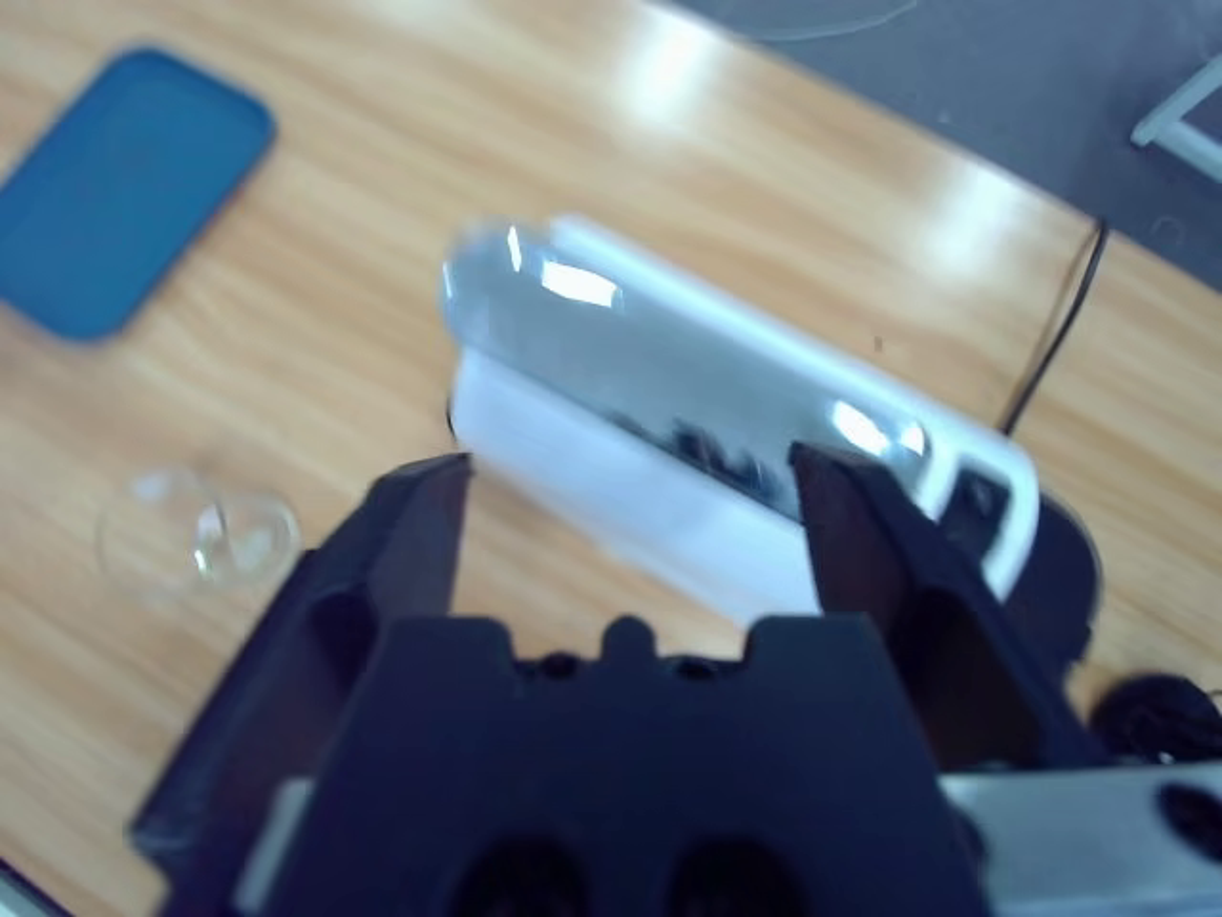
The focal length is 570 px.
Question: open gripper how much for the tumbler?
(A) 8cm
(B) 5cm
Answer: (A)

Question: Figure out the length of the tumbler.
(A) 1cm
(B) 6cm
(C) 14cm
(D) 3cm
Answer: (C)

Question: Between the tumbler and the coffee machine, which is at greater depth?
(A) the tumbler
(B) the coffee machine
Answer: (A)

